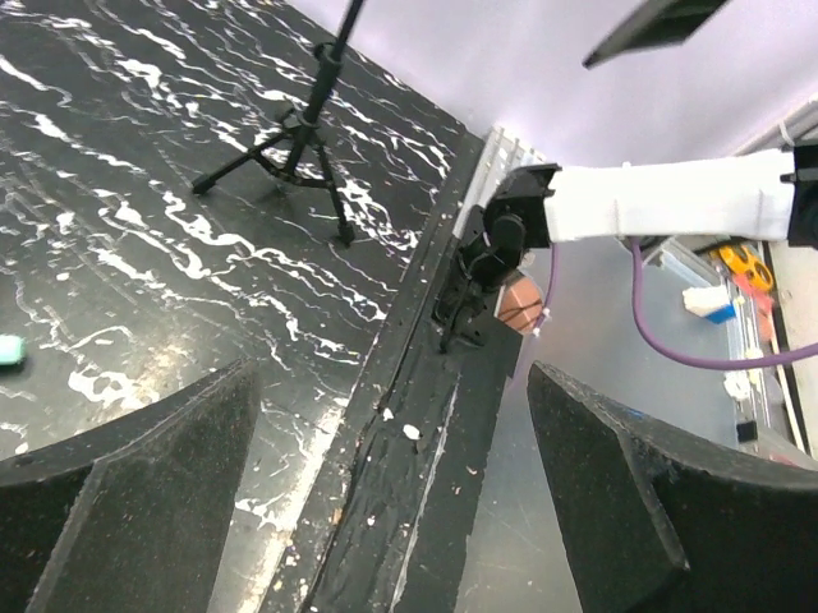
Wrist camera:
The Euclidean distance from the gripper fingertips to the stand near (297, 127) is 374 mm.
